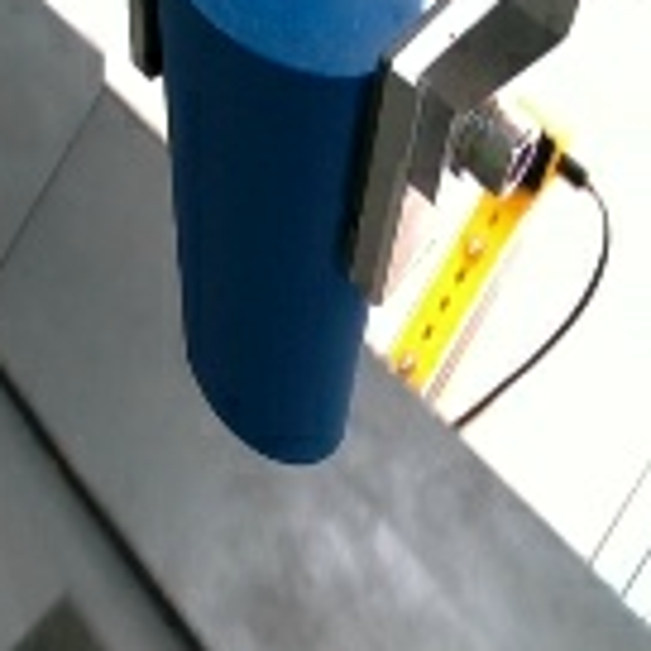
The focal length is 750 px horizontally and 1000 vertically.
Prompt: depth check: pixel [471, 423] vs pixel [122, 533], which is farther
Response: pixel [471, 423]

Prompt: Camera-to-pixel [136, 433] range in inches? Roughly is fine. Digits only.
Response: 17

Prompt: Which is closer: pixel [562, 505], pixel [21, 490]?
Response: pixel [21, 490]

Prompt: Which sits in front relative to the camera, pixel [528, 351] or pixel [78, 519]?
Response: pixel [78, 519]

